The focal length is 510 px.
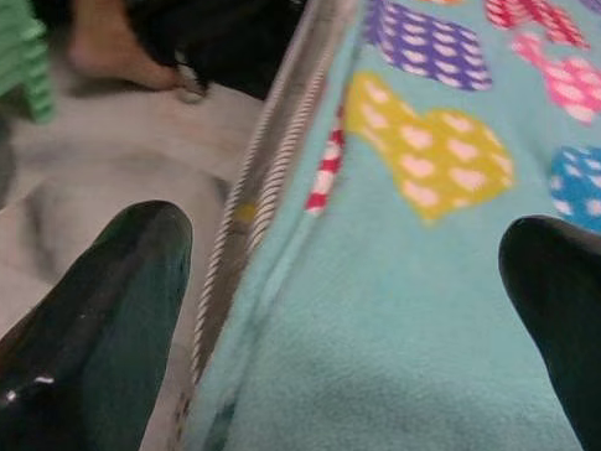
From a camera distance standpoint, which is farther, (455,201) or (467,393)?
(455,201)

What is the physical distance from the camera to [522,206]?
288mm

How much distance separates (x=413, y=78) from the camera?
368 mm

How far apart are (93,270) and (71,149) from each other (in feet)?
2.824

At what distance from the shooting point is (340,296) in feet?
0.688

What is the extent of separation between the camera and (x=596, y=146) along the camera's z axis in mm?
370

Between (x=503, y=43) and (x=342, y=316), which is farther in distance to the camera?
(x=503, y=43)

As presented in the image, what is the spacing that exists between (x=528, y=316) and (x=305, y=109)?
0.244 metres

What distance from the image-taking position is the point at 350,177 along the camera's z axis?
10.38 inches

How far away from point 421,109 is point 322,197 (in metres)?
0.128

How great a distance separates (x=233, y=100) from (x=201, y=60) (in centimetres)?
10.3

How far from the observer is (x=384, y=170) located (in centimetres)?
27.7

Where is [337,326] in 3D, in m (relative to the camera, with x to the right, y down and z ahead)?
(0.015, 0.040, 0.201)

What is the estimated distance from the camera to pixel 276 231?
0.753 feet

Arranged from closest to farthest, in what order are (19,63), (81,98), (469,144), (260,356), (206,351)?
(260,356), (206,351), (469,144), (19,63), (81,98)

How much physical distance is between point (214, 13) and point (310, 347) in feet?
3.115

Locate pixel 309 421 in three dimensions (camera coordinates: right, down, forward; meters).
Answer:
(0.003, 0.074, 0.194)

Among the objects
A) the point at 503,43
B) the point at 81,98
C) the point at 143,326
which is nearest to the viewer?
the point at 143,326

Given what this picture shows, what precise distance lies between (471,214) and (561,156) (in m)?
0.118

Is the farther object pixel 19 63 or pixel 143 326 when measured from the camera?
pixel 19 63

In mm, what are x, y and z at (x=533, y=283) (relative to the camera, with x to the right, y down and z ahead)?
(43, 11, 92)

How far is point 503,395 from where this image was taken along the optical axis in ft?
0.649

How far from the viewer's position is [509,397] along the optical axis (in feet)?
0.651
